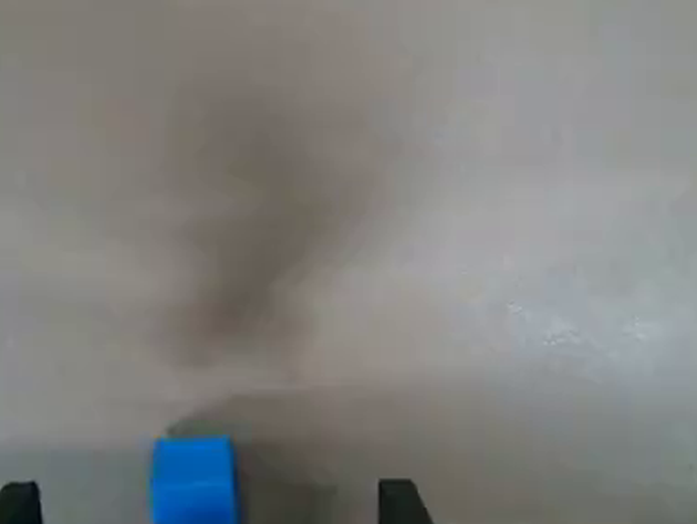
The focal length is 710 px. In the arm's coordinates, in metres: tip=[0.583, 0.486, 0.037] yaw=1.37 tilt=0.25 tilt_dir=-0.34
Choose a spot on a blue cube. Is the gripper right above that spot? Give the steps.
Blue cube: at (194, 510)
Spot straight below the gripper: (215, 495)
Offset right in the picture ≈ -0.004 m
Offset up in the picture ≈ -0.001 m
Picture right, in the arm's axes = (cos(yaw), sin(yaw)) = (cos(1.37), sin(1.37)) = (0.199, 0.980)
Picture up, in the arm's axes = (-sin(yaw), cos(yaw)) = (-0.980, 0.199)
Move = offset right · picture right + offset up · picture up = -0.004 · (0.199, 0.980) + (-0.001) · (-0.980, 0.199) = (0.000, -0.004) m
Target = tip + move = (0.583, 0.486) + (0.000, -0.004) = (0.583, 0.482) m
Distance to move = √(0.000² + (-0.004)²) = 0.004 m
Lined up (within 0.02 m)? 0.004 < 0.02, so yes
